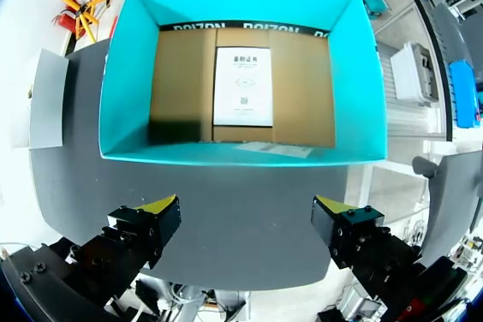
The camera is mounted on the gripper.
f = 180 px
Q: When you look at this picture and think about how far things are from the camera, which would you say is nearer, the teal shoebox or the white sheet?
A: The teal shoebox.
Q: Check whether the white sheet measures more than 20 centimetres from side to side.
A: No.
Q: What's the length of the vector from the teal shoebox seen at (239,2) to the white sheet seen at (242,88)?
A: Approx. 16.9 centimetres.
